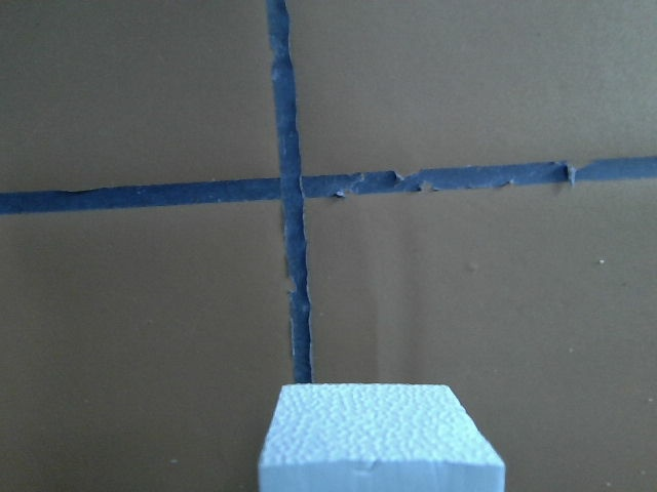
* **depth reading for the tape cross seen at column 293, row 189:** 21 cm
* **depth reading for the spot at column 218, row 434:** 22 cm
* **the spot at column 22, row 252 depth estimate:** 22 cm
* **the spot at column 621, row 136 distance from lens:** 22 cm
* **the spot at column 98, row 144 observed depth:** 21 cm
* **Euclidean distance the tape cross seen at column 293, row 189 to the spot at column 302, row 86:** 5 cm
